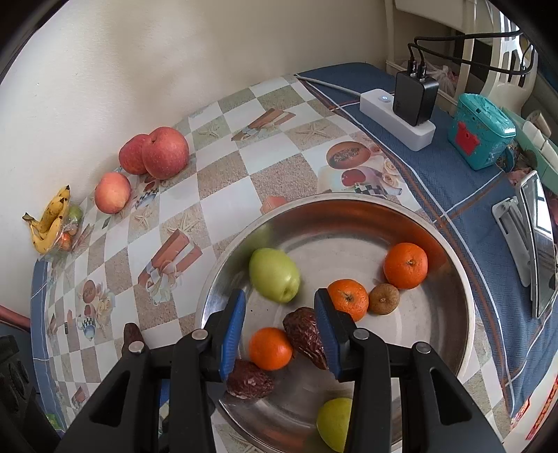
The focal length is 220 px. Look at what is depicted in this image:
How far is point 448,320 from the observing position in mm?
131

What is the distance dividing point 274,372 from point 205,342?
122 millimetres

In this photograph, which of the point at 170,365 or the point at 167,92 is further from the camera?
the point at 167,92

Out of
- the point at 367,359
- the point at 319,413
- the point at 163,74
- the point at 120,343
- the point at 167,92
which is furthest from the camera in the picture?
the point at 167,92

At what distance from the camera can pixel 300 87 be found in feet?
1.015

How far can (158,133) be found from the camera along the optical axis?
25.0 centimetres

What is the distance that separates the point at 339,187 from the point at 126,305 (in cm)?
30.3

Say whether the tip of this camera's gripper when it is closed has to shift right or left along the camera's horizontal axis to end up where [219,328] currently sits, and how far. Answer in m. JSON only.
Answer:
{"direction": "left", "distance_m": 0.026}

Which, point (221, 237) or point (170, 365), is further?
point (221, 237)

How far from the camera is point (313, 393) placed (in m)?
0.149

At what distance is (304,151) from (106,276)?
340 mm

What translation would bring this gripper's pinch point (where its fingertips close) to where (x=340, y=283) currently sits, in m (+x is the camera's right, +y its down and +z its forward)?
(0.047, -0.003, 0.029)

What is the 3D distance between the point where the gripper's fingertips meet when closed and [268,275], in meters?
0.043

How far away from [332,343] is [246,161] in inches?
9.13

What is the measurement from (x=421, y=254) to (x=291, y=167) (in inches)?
6.43

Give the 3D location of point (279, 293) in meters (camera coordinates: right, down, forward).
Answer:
(0.001, 0.043, 0.169)

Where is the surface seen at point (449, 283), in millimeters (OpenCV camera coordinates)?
(145, 37, 136)

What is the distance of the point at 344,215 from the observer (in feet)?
0.614

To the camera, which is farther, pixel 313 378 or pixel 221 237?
pixel 221 237

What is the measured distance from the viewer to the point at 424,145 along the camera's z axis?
0.216 m

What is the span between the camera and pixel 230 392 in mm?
142

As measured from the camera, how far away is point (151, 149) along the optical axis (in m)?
0.246

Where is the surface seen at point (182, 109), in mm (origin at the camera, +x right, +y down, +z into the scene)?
(-196, -266, 348)

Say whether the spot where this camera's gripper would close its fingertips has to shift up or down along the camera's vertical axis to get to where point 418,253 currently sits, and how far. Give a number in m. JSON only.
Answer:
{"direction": "up", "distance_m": 0.025}

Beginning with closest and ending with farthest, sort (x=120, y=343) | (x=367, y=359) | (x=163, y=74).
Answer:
(x=367, y=359) → (x=120, y=343) → (x=163, y=74)

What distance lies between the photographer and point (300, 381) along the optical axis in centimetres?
15.6

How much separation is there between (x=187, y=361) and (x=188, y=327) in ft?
0.521
